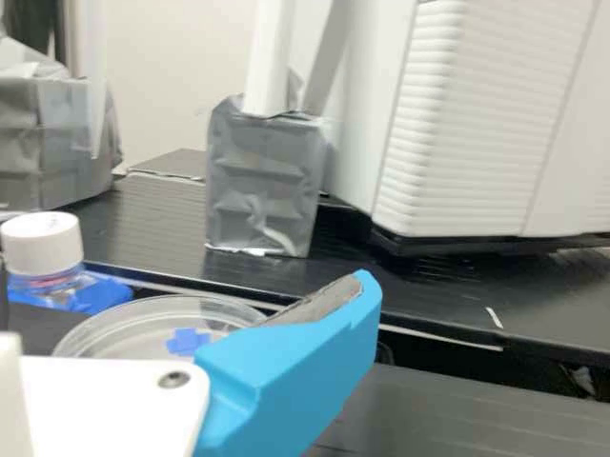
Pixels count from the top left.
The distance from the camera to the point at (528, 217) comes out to 359 mm.
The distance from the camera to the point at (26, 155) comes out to 363 mm.
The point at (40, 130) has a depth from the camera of 360 mm.
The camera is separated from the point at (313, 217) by 341 mm.
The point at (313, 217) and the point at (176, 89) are 857 mm apart.
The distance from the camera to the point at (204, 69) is 1028 mm.
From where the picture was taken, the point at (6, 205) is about 377 mm away.
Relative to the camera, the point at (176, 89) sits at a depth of 1053 mm.
